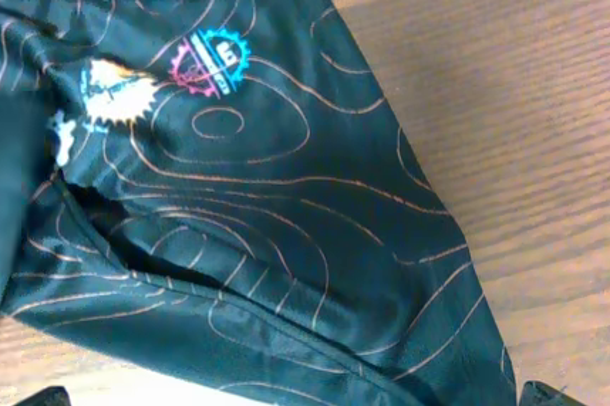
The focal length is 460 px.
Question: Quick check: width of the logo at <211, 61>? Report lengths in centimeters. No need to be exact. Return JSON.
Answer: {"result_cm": 4}

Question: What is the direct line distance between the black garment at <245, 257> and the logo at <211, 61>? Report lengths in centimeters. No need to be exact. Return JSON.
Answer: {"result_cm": 10}

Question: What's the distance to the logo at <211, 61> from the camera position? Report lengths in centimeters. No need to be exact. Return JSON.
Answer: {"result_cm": 23}

